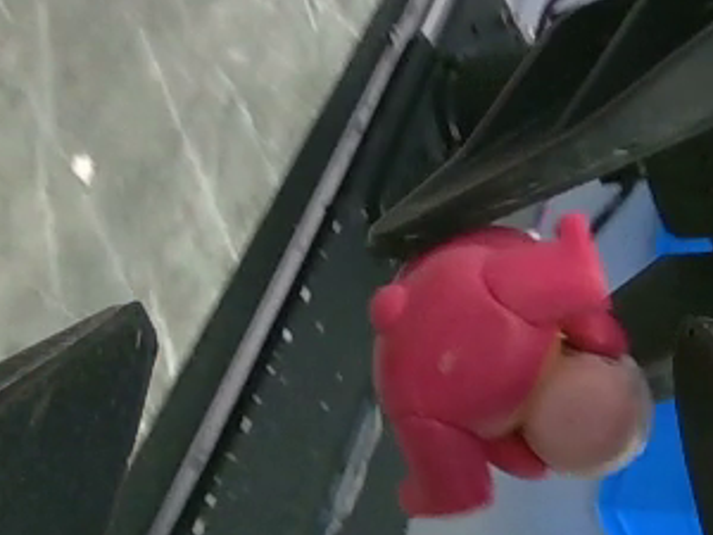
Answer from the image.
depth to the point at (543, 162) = 6.2 inches
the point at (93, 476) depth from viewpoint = 5.2 inches
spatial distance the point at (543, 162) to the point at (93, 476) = 3.4 inches
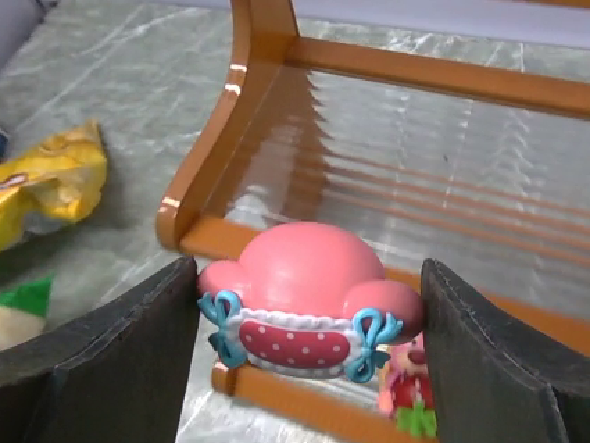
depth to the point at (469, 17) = 19.8 inches
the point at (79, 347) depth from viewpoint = 3.5 inches
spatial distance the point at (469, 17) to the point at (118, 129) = 14.0 inches
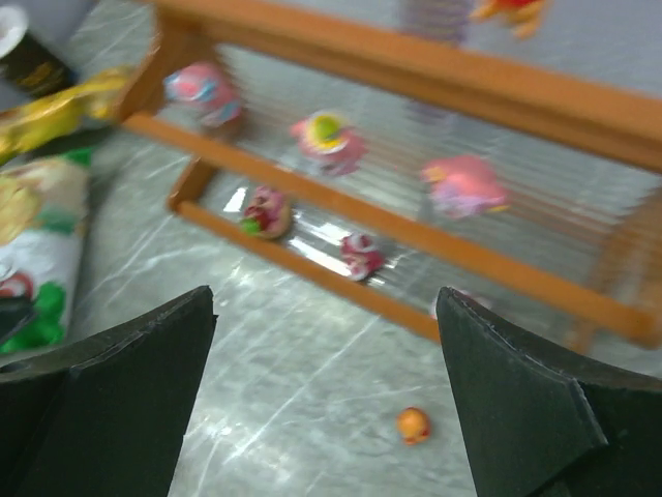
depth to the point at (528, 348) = 3.5 inches
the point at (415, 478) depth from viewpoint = 15.5 inches
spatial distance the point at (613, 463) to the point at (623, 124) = 6.2 inches
